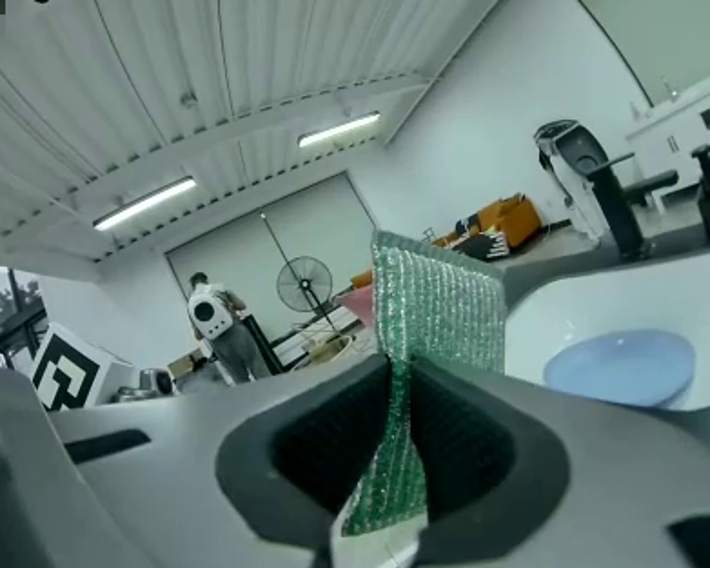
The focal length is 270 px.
From this vantage point, how far off is the scrubber at [440, 305], in cm?

13

From the camera's point of view, is the surface at [285, 187] or the surface at [198, 200] farther away?

surface at [285, 187]

Please estimate how far the surface at [547, 187] lies from the scrubber at [440, 305]. (Unit: cm)

352

Give me the depth of the surface at [547, 187]. (Unit: cm)

261

